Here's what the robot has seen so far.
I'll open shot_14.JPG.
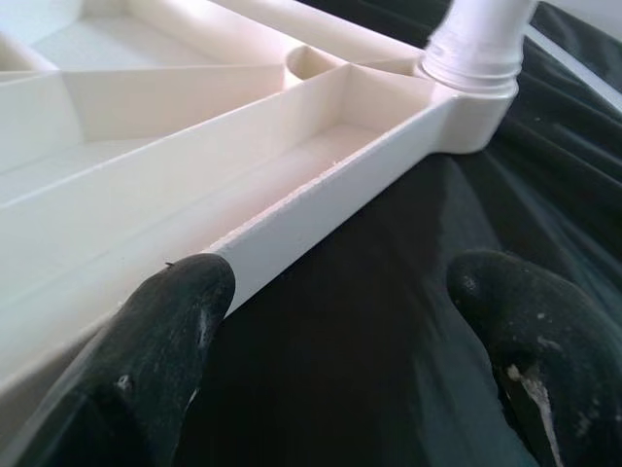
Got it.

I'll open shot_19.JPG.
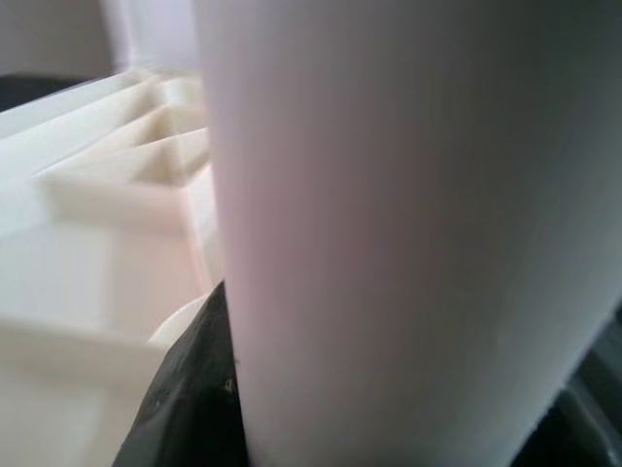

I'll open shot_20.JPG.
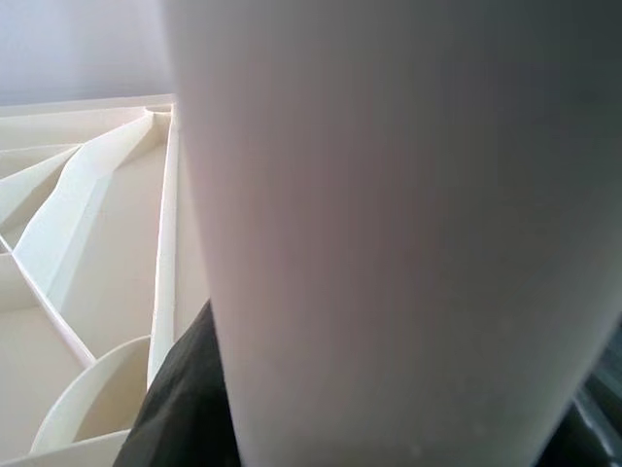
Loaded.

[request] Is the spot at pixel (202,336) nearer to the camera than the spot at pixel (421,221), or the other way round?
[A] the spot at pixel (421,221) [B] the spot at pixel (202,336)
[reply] A
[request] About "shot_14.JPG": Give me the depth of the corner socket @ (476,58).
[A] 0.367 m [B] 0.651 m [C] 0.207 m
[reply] C
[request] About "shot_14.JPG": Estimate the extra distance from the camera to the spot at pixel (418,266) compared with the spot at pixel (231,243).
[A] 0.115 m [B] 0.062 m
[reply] B
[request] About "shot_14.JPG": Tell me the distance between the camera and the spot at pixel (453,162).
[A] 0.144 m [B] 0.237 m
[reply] B
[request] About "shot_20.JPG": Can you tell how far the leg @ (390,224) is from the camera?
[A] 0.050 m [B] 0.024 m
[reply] A
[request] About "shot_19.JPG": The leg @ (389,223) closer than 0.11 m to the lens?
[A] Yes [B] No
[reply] A
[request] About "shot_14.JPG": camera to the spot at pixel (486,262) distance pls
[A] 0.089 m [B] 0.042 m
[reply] A
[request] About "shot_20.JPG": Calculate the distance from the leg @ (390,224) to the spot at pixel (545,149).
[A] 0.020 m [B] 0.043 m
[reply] A
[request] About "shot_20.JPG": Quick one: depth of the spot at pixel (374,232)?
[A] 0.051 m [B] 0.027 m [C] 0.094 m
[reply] A
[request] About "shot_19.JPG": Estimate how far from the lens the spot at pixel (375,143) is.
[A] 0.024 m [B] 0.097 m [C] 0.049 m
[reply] C
